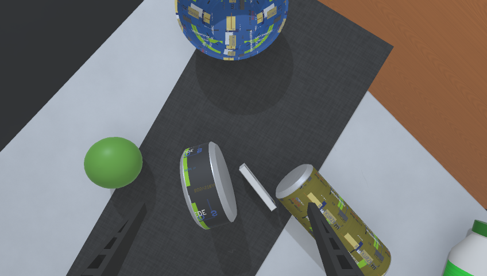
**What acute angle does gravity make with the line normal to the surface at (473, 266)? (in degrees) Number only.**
58

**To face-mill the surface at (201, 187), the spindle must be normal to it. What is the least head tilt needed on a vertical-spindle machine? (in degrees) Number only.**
9

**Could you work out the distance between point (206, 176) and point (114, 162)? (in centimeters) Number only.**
10.1

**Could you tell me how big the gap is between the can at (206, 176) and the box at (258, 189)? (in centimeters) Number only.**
1.4

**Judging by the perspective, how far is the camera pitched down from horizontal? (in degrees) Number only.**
88

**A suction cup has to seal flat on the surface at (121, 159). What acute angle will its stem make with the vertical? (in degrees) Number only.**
43

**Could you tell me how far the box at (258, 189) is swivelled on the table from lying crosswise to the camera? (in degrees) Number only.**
52

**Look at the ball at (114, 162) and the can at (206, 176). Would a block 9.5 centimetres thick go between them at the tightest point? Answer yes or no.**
no

